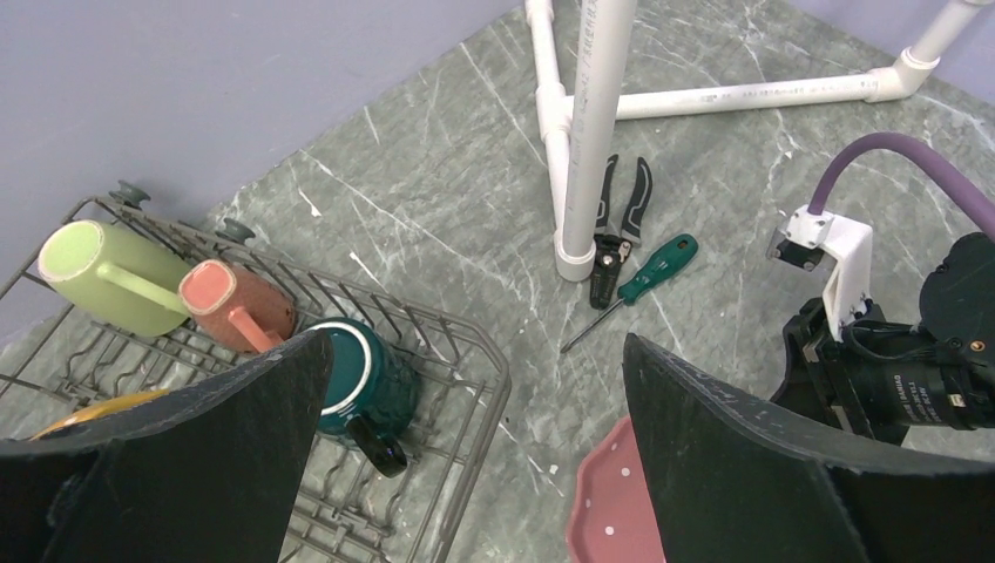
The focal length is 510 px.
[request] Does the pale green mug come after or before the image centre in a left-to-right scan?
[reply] before
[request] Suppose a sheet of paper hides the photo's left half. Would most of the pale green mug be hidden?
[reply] yes
